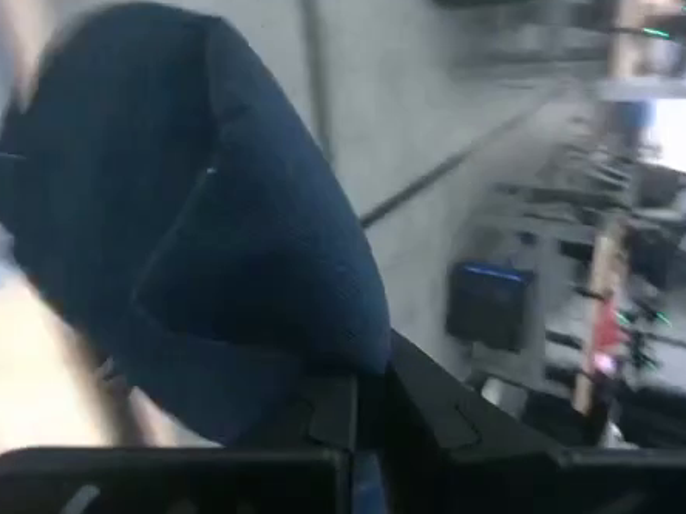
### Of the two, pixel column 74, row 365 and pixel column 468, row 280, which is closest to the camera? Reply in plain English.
The nearer to the camera, of pixel column 74, row 365 and pixel column 468, row 280, is pixel column 74, row 365.

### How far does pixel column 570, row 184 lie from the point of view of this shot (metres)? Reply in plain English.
The distance between the lens and pixel column 570, row 184 is 3.72 m.

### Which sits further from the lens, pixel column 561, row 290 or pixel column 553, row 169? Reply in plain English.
From the camera's viewpoint, the farther of pixel column 553, row 169 and pixel column 561, row 290 is pixel column 553, row 169.

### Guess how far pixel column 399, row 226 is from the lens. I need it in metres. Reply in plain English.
The distance from the camera to pixel column 399, row 226 comes out to 2.44 m.

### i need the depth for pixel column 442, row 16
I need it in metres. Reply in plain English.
From the viewpoint of this photo, pixel column 442, row 16 is 2.37 m away.

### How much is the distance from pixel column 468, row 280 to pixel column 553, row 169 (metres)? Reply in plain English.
The distance of pixel column 468, row 280 from pixel column 553, row 169 is about 1.58 m.

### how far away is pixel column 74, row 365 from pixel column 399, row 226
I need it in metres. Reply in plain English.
The 3D distance between pixel column 399, row 226 and pixel column 74, row 365 comes to 2.16 m.

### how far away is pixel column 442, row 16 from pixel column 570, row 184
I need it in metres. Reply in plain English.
Measured in 3D, the distance from pixel column 570, row 184 to pixel column 442, row 16 is 1.89 m.

